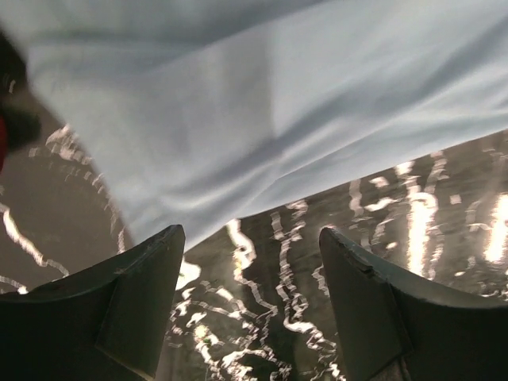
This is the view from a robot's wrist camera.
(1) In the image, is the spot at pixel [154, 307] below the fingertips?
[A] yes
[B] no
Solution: A
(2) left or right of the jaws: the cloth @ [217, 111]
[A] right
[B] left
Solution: B
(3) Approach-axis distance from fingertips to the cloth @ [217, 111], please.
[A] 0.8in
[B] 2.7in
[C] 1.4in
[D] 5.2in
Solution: B
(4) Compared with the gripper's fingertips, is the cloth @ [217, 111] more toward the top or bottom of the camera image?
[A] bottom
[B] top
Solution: B
